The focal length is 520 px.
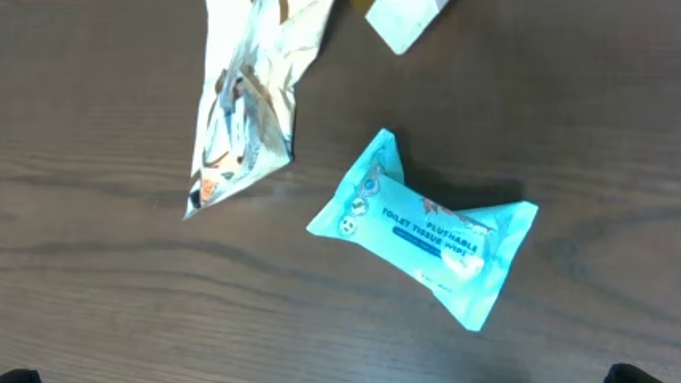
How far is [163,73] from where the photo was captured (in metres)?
0.444

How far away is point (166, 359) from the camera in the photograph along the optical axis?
0.384 meters

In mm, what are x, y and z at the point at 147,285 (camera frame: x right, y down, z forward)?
(-157, 76, 402)

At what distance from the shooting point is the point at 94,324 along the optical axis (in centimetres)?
40.5

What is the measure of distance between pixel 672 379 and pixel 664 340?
2.2 centimetres

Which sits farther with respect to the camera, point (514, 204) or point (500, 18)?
point (500, 18)

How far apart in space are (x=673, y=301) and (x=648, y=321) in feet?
0.062

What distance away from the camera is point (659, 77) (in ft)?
1.157

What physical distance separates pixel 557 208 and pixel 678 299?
3.31 inches

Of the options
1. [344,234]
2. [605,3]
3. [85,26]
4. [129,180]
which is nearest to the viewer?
[344,234]

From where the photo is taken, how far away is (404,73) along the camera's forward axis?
1.288 ft

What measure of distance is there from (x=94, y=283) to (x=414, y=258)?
0.270m

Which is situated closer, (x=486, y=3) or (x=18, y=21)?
(x=486, y=3)

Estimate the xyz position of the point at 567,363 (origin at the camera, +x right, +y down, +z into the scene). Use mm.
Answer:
(138, 106, 325)

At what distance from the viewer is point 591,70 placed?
1.191 ft

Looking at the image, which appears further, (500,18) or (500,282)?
(500,18)

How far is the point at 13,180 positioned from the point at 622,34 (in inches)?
20.06

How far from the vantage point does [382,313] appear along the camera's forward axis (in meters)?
0.357

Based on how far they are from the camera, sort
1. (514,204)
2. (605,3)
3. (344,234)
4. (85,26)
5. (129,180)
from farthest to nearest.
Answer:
1. (85,26)
2. (129,180)
3. (605,3)
4. (344,234)
5. (514,204)

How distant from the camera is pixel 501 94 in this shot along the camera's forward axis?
373mm

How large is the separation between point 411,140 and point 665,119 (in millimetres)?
157

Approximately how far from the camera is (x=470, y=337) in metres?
0.341

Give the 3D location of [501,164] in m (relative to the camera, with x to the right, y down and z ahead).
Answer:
(0.107, -0.018, 0.362)
